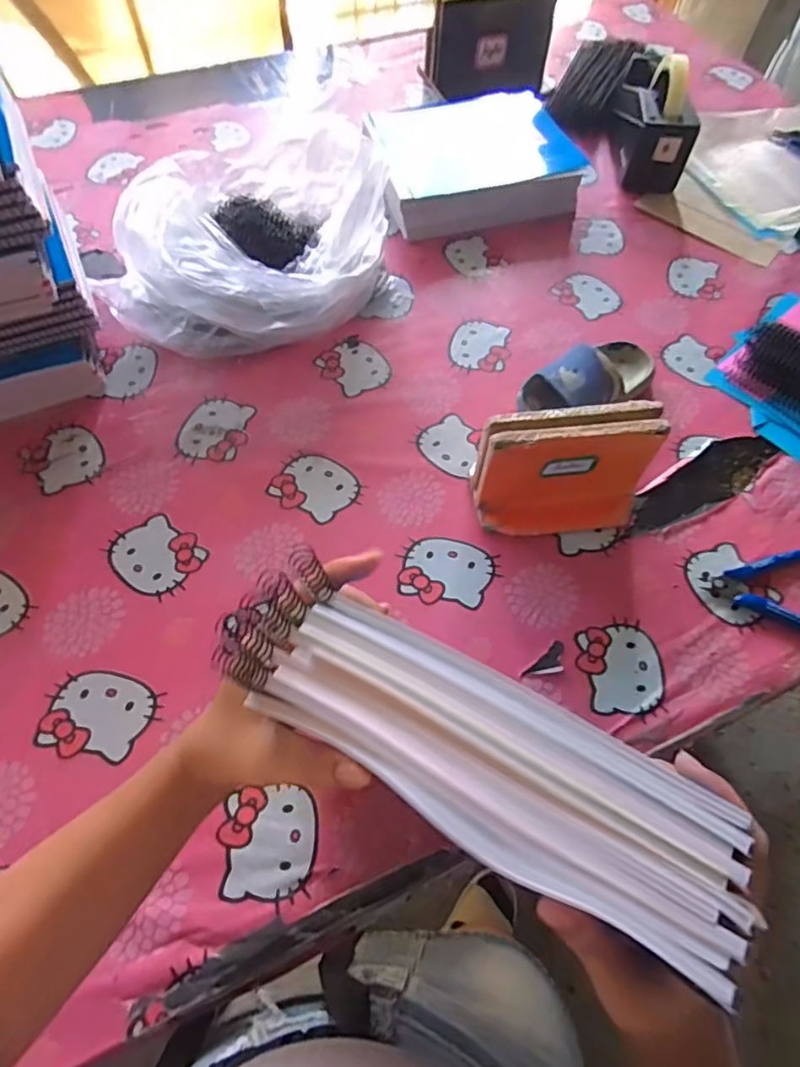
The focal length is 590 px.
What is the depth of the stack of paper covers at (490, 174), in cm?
83.9
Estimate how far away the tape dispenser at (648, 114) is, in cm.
84.9
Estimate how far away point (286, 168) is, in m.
0.614
